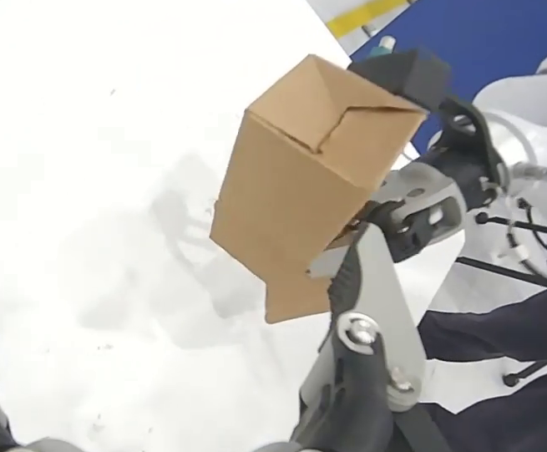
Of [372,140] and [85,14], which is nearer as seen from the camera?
[372,140]

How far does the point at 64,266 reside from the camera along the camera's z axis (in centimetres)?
31.4

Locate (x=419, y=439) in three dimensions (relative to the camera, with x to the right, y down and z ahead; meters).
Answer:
(0.029, 0.043, 0.090)

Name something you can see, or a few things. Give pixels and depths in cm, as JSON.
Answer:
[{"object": "blue cabinet", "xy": [486, 8], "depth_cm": 125.2}, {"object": "carton", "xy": [310, 191], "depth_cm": 23.3}]

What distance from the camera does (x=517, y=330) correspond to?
1.119 metres

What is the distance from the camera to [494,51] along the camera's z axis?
1.290 meters

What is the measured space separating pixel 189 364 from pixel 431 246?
43.7 cm

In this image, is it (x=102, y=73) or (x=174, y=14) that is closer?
(x=102, y=73)

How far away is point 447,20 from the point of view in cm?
131.9

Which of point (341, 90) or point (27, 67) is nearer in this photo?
point (341, 90)

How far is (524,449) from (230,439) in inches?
35.56

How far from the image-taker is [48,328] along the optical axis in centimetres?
29.2

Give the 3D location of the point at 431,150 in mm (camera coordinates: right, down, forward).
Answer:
(123, -60, 358)

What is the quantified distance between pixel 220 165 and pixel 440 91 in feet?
0.813

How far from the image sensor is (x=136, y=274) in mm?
357

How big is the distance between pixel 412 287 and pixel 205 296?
12.71 inches

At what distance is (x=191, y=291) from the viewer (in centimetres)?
39.0

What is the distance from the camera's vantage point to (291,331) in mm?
454
